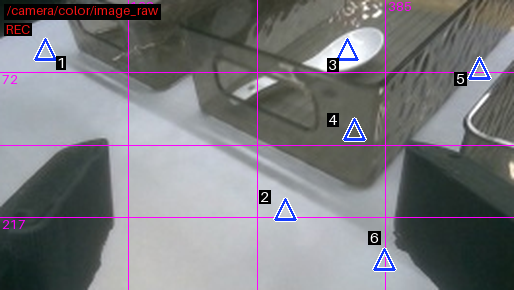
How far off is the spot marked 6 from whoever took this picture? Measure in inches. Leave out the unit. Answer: 9.0
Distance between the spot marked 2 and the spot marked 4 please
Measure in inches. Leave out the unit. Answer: 2.5
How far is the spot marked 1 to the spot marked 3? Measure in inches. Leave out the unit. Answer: 12.8
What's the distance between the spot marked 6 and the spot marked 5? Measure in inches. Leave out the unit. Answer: 7.8
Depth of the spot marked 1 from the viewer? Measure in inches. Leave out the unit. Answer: 17.7
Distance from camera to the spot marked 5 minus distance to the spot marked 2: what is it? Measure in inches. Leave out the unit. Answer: 3.4
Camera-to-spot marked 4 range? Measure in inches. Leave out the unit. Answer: 9.3
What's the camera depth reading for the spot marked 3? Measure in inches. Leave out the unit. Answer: 14.0
